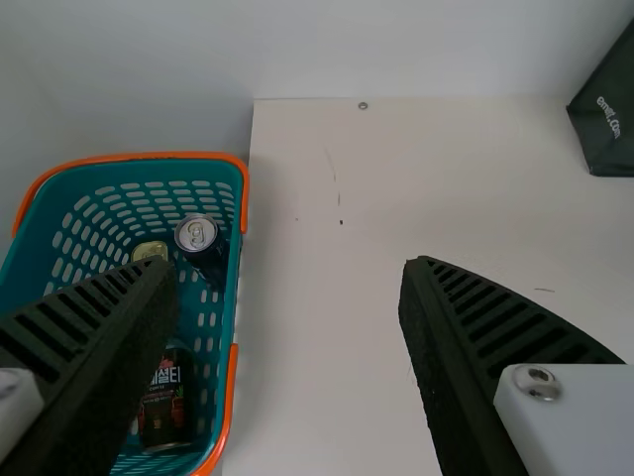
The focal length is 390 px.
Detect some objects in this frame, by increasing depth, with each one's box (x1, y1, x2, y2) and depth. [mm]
- black beverage can: [138, 339, 197, 452]; 468 mm
- black beverage can: [174, 213, 229, 291]; 486 mm
- black bag: [567, 22, 634, 177]; 522 mm
- teal plastic basket: [0, 153, 248, 476]; 528 mm
- gold can: [132, 241, 168, 261]; 594 mm

